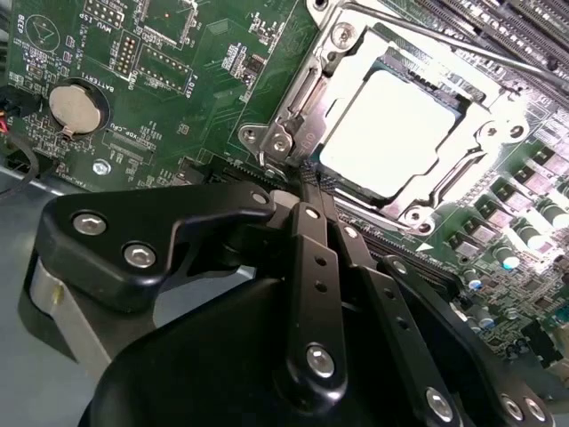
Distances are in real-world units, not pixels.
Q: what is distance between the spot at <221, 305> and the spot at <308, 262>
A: 0.024 meters
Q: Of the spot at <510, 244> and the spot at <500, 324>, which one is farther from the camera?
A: the spot at <500, 324>
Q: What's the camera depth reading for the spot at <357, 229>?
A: 0.171 meters
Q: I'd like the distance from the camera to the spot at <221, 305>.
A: 0.075 meters
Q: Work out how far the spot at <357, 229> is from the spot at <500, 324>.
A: 0.114 meters
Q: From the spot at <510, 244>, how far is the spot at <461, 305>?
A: 0.039 meters
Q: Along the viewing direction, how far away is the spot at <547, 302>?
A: 0.193 meters
